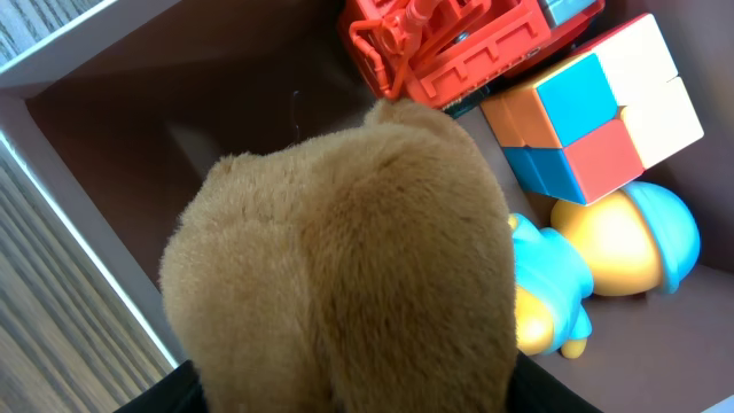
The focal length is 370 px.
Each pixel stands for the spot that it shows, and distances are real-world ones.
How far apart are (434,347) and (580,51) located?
125mm

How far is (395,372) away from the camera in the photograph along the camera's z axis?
6.2 centimetres

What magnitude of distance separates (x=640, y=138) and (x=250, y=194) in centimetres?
14.0

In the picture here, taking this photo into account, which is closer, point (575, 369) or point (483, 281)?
point (483, 281)

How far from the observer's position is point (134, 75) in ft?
0.369

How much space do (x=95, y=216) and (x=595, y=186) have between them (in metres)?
0.160

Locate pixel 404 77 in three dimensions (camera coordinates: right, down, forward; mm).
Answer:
(12, -37, 108)

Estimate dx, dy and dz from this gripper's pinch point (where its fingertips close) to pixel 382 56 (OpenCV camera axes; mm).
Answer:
(6, -79, 15)

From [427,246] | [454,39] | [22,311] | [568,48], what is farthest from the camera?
[22,311]

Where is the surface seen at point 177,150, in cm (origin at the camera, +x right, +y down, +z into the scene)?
(-8.4, -2.5, 16.7)

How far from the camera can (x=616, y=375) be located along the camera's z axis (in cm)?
14.9

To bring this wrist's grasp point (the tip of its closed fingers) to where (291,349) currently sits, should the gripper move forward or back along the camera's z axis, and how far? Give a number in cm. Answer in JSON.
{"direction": "back", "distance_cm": 3.3}

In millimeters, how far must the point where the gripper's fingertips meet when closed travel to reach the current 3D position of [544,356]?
123

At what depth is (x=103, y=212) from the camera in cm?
9.8

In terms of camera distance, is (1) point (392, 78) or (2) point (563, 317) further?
(2) point (563, 317)

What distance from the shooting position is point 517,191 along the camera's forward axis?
0.186 m

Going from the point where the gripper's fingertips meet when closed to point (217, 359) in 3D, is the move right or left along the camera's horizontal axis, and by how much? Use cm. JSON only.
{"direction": "left", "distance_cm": 2.5}

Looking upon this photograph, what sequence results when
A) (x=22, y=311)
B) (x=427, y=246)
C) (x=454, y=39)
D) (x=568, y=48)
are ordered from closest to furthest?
(x=427, y=246), (x=454, y=39), (x=568, y=48), (x=22, y=311)

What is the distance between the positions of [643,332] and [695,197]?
0.201 ft

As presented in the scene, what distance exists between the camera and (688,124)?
0.134 m

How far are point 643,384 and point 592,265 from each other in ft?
0.153

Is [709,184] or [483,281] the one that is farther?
[709,184]

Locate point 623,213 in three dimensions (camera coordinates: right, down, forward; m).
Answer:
(0.105, 0.004, 0.149)

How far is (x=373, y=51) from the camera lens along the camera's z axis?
10.9cm

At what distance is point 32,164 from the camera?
84mm

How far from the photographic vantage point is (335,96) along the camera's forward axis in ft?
0.567

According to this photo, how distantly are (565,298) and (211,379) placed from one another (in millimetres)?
137
